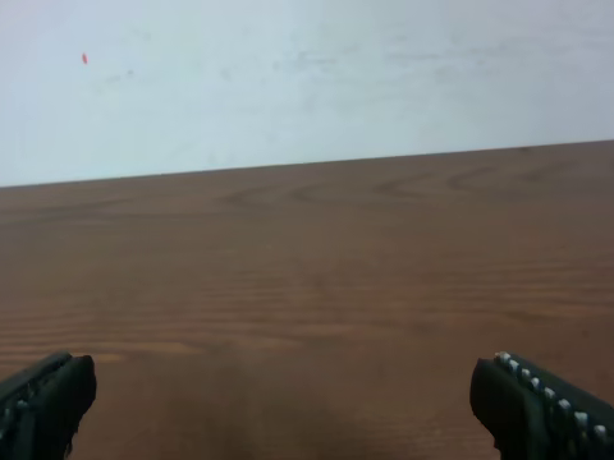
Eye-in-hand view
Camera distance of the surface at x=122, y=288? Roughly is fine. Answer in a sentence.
The surface at x=122, y=288 is at a depth of 38 centimeters.
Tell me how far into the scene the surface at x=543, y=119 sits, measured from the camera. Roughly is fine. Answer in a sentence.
Measured from the camera, the surface at x=543, y=119 is 63 centimeters away.
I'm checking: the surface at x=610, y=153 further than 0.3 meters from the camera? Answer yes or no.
Yes
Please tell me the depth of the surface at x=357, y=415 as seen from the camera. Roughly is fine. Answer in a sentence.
Measured from the camera, the surface at x=357, y=415 is 27 centimeters away.
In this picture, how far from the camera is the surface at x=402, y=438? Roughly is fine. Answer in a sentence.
The distance between the lens and the surface at x=402, y=438 is 25 centimeters.
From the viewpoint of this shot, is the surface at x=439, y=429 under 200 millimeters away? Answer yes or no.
No
